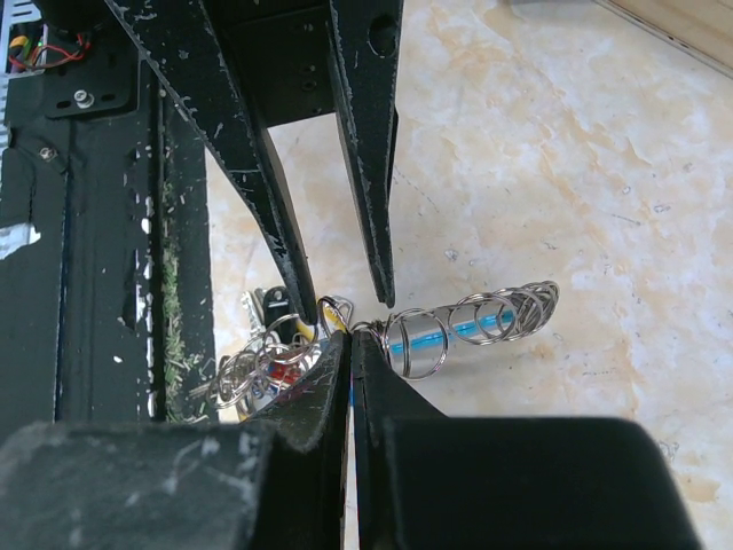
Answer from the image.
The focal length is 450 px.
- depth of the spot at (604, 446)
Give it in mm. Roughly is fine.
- about 33mm
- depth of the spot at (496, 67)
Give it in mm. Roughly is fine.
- about 339mm
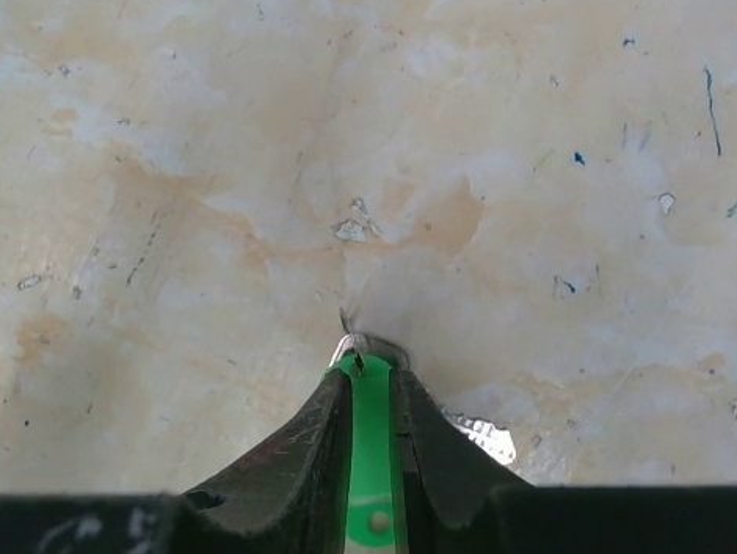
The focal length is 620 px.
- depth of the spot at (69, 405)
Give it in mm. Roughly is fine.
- about 160mm
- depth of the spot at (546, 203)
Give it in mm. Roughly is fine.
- about 162mm
